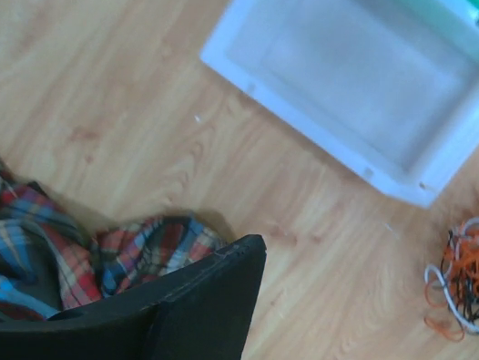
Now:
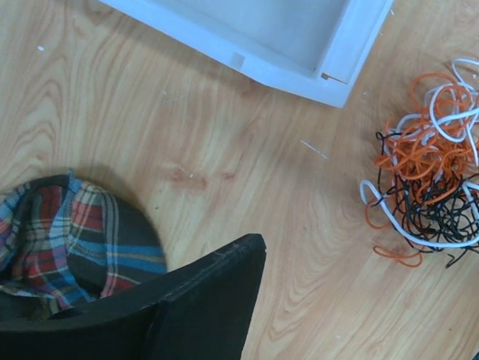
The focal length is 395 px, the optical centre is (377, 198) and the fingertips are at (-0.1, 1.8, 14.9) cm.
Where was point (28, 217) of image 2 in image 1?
[153, 246]
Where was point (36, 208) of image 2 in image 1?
[158, 238]
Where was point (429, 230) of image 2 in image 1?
[478, 317]
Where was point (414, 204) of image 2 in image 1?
[472, 295]
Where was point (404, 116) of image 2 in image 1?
[471, 218]
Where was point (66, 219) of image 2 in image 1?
[184, 253]
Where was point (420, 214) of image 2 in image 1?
[473, 303]
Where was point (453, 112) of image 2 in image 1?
out of view
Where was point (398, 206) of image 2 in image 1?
[457, 293]
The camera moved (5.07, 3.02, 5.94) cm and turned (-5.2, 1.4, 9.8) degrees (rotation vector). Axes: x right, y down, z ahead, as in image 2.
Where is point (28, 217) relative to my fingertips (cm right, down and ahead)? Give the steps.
In image 1: (153, 246)
Lens distortion: small
With the camera's turn undone = (153, 246) rotated by (5.2, -1.4, -9.8) degrees = (151, 249)
Parallax in x = 151 - 28 = 123 px
Pixels from centre = 151 - 377 = -226 px
Depth = (focal length × move right - pixels from centre × move ahead) / parallax = (395 × 5.07 - (-226) × 5.94) / 123 = (2002.65 - (-1342.44)) / 123 = 3345.09 / 123 = 27.2 cm
Right of the camera ≈ -24.4 cm
Down from the camera ≈ 1.3 cm
From the fingertips = (right, down, depth) - fingertips = (-24.4, 1.3, 27.2) - (-0.1, 1.8, 14.9) = (-24.3, -0.5, 12.3) cm
Would the fingertips close on that exact spot? no
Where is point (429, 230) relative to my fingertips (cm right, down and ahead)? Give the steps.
In image 1: (478, 317)
Lens distortion: small
With the camera's turn undone = (478, 317) rotated by (5.2, -1.4, -9.8) degrees = (481, 261)
Parallax in x = 481 - 429 = 52 px
Pixels from centre = 481 - 377 = 104 px
Depth = (focal length × move right - pixels from centre × move ahead) / parallax = (395 × 5.07 - 104 × 5.94) / 52 = (2002.65 - 617.76) / 52 = 1384.89 / 52 = 26.6 cm
Right of the camera = (x - centre x) × depth / focal length = (429 - 377) × 26.6 / 395 = 3.5 cm
Down from the camera = (y - centre y) × depth / focal length = (230 - 198) × 26.6 / 395 = 2.2 cm
From the fingertips = (right, down, depth) - fingertips = (3.5, 2.2, 26.6) - (-0.1, 1.8, 14.9) = (3.6, 0.4, 11.7) cm
Would the fingertips close on that exact spot? no
